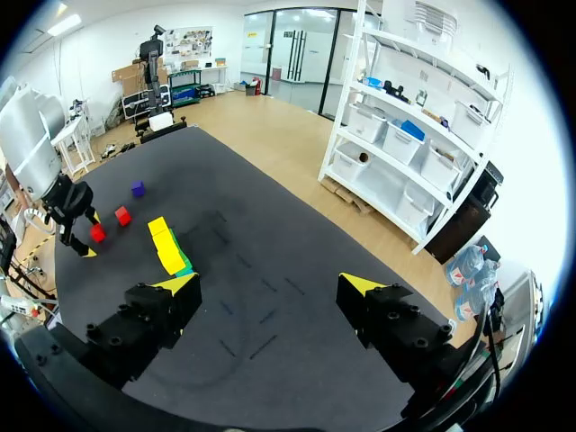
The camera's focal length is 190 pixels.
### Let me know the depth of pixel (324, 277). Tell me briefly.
34.1 cm, roughly.

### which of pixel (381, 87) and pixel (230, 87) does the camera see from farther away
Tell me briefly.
pixel (230, 87)

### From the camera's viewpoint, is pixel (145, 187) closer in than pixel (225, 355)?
nope

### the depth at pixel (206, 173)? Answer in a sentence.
Its depth is about 51.2 cm.

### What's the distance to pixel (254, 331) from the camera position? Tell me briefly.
26.0 cm from the camera.

